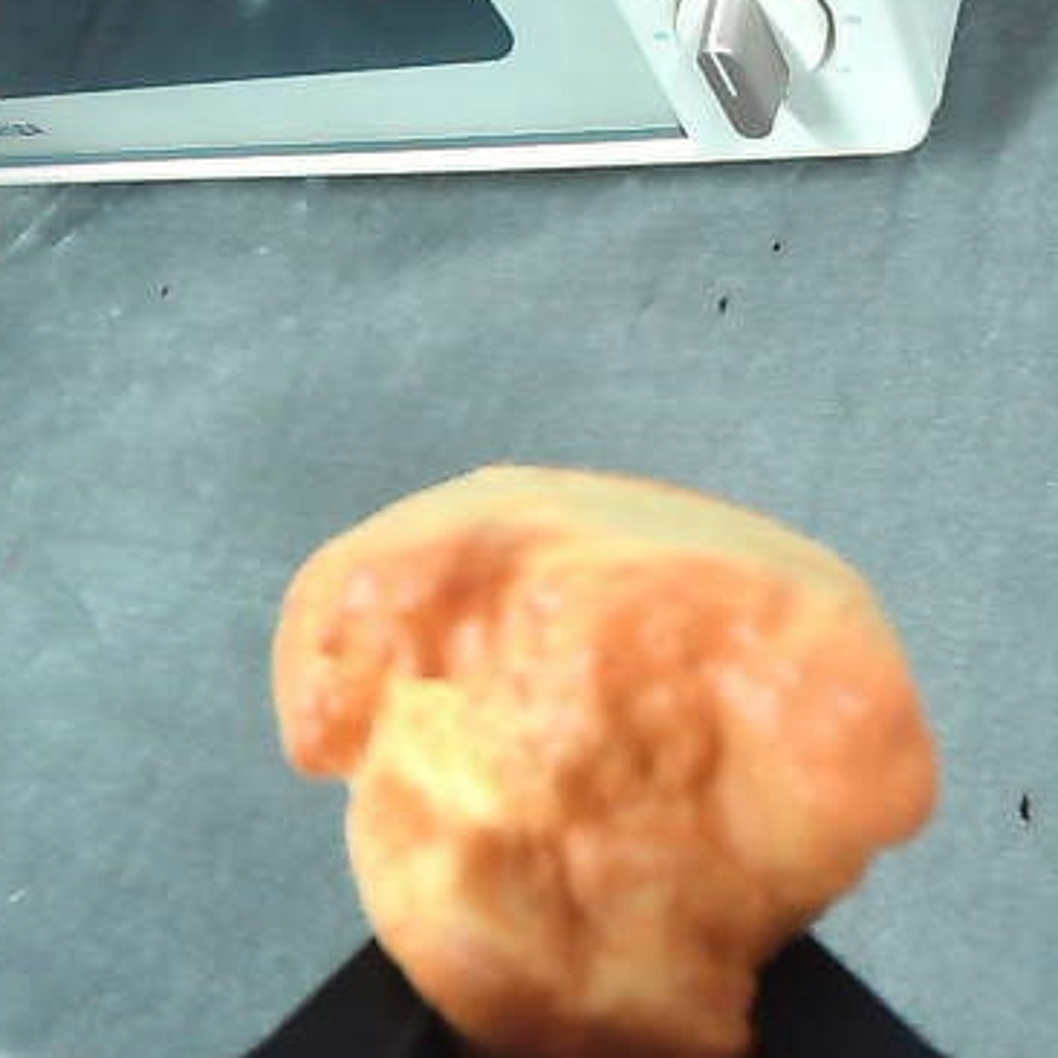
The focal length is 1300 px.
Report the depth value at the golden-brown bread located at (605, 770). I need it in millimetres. 83
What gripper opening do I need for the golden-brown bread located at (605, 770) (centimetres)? 4.3
